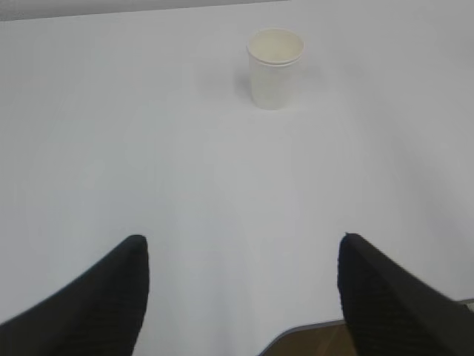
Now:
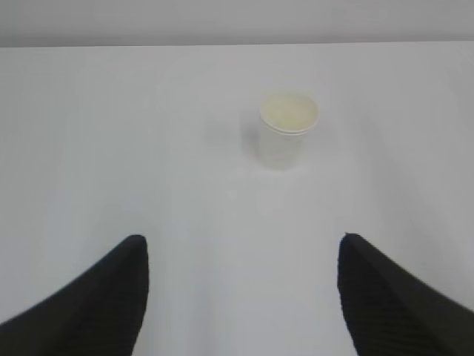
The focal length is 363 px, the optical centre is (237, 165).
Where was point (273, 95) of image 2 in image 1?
[261, 34]
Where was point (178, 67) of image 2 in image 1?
[172, 27]
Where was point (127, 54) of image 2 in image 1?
[122, 19]
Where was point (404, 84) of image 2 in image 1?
[390, 29]
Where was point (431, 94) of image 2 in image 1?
[417, 37]
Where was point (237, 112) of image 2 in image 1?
[230, 63]
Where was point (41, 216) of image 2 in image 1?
[50, 159]
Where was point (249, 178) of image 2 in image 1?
[244, 118]
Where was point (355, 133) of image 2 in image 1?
[344, 75]
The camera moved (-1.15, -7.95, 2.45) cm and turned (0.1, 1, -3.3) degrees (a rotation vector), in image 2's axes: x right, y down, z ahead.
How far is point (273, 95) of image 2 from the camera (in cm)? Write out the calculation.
Same point in image 1: (261, 34)
Lens distortion: small
With the camera's turn undone = (261, 34) rotated by (-0.1, -1, 3.3) degrees = (262, 36)
Shift in y = 36 - 95 = -59 px
Pixels from centre = 36 - 165 = -129 px
Depth = (focal length * move down - pixels from centre * move ahead) / shift = (363 * (-7.95) - (-129) * 2.45) / (-59) = (-2885.85 - (-316.05)) / (-59) = -2569.8 / (-59) = 43.6 cm
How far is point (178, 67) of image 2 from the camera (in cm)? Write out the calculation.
Same point in image 1: (172, 27)
Lens distortion: small
With the camera's turn undone = (172, 27) rotated by (-0.1, -1, 3.3) degrees = (174, 24)
Shift in y = 24 - 67 = -43 px
Pixels from centre = 24 - 165 = -141 px
Depth = (focal length * move down - pixels from centre * move ahead) / shift = (363 * (-7.95) - (-141) * 2.45) / (-43) = (-2885.85 - (-345.45)) / (-43) = -2540.4 / (-43) = 59.1 cm
